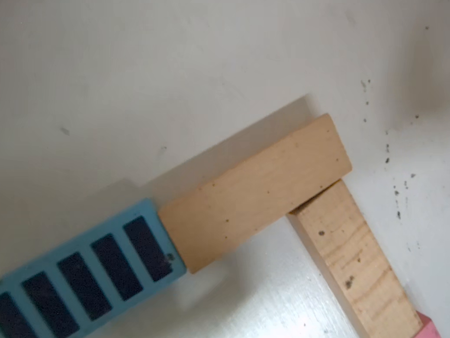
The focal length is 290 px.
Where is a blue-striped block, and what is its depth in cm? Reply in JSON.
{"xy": [57, 299], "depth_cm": 8.9}
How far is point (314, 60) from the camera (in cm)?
11.9
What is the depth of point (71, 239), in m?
0.098
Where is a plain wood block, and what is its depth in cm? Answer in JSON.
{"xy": [328, 221], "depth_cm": 11.7}
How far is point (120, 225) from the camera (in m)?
0.094
